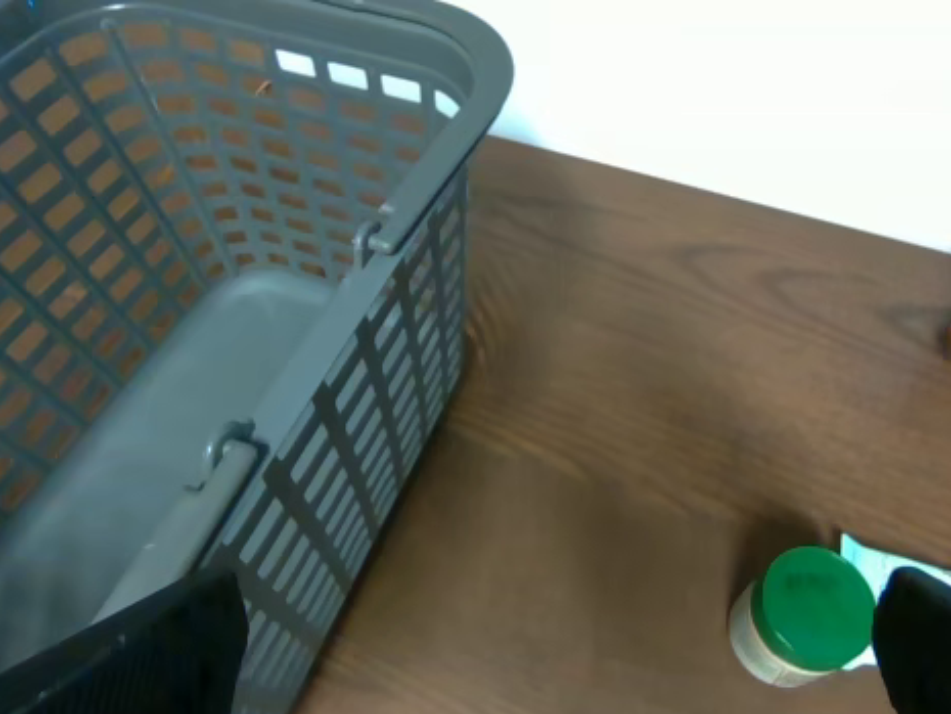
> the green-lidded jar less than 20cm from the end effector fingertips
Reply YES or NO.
NO
